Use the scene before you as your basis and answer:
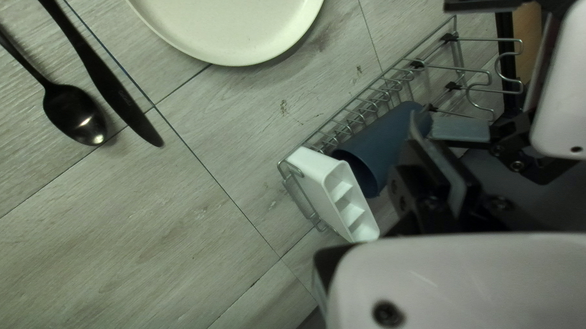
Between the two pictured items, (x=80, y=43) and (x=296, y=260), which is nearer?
(x=80, y=43)

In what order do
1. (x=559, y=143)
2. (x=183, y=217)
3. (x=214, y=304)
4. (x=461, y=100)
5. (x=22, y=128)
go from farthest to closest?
(x=461, y=100) > (x=214, y=304) > (x=183, y=217) > (x=22, y=128) > (x=559, y=143)

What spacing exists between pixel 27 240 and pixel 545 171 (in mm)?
475

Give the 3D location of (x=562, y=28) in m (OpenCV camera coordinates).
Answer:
(0.151, -0.075, 0.182)

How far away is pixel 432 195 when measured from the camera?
12.0 centimetres

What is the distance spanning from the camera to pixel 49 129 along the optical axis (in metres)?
0.319

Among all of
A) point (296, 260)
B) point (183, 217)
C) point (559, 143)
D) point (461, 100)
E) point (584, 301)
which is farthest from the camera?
point (461, 100)

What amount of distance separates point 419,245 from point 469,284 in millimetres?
13

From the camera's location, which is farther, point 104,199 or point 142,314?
point 142,314

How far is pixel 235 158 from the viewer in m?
0.433

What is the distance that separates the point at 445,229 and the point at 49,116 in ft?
1.139

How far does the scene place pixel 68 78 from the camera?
314 millimetres

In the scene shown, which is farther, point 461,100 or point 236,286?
point 461,100

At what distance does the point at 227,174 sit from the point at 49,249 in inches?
8.17

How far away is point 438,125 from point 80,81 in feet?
1.080

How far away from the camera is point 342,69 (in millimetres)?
481

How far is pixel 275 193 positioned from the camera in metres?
0.486

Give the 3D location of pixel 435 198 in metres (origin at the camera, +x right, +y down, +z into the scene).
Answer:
(0.053, 0.013, 0.119)

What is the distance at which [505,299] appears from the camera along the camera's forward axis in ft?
0.224

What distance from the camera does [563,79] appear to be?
0.192 meters

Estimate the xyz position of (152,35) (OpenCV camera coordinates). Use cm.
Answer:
(-14.2, -13.2, 34.0)

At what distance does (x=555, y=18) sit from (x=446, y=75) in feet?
1.441

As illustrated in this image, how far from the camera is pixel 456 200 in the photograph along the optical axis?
12.3 centimetres
